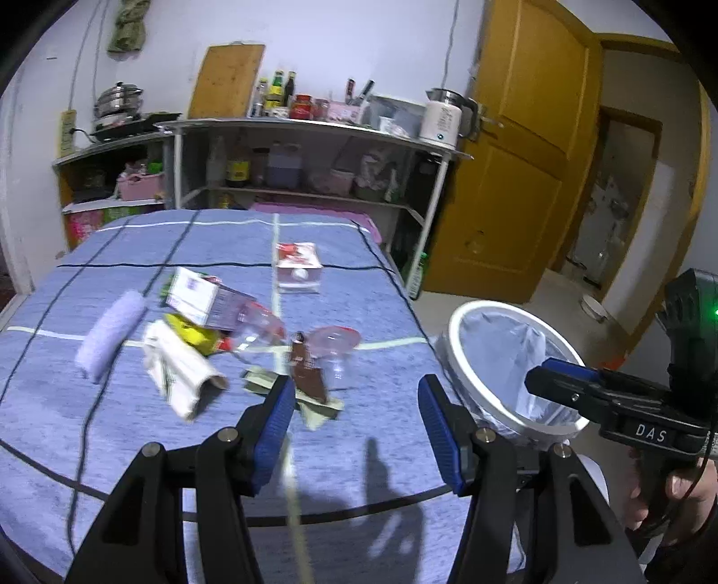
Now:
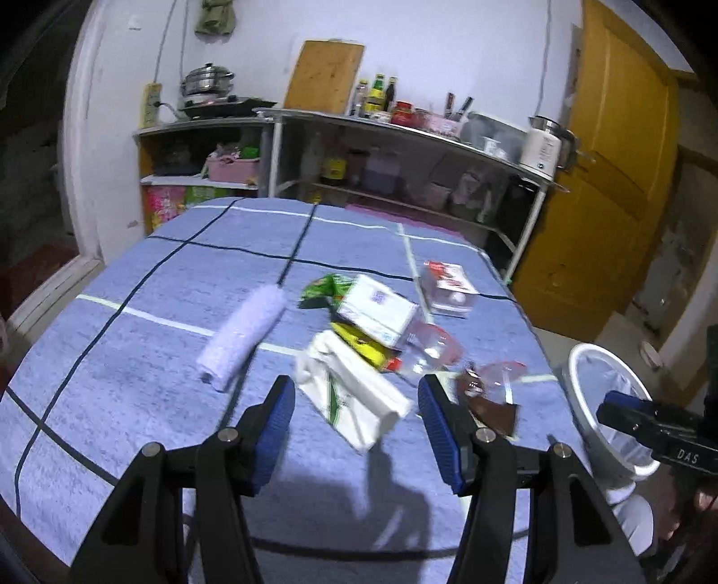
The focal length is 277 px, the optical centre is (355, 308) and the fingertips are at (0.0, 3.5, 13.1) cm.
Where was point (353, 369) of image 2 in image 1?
[169, 350]
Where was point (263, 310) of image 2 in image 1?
[122, 313]
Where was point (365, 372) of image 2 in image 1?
[180, 352]
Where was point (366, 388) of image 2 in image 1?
[176, 364]
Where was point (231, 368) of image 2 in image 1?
[97, 363]
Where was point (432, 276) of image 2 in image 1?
[277, 258]
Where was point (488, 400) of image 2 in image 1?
[305, 367]
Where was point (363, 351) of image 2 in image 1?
[186, 334]
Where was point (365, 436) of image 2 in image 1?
[183, 407]
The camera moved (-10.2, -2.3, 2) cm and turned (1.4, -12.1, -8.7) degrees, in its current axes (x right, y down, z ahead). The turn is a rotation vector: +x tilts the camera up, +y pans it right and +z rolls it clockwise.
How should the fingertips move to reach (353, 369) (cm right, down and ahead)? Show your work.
In image 1: (169, 350)
Lens distortion: too large to triangulate
Depth by eye: about 17.5 cm
Right of the camera = (x - centre x) * depth / focal length = (353 - 355) * 17.5 / 277 = -0.1 cm
Down from the camera = (y - centre y) * depth / focal length = (369 - 308) * 17.5 / 277 = 3.9 cm
Offset = (right, down, depth) - fingertips = (-0.1, 3.9, 17.5) - (0.0, 3.5, 13.1) = (-0.1, 0.4, 4.4) cm
If I closed now, would that point be between the fingertips? no
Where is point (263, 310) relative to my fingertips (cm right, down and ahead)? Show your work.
In image 1: (122, 313)
Lens distortion: too large to triangulate
Depth by eye: about 22.3 cm
Right of the camera: about -7.7 cm
Down from the camera: about 0.1 cm
Offset = (right, down, depth) - fingertips = (-7.7, 0.1, 22.3) - (0.0, 3.5, 13.1) = (-7.7, -3.4, 9.2) cm
If I closed now, would that point be between the fingertips? no
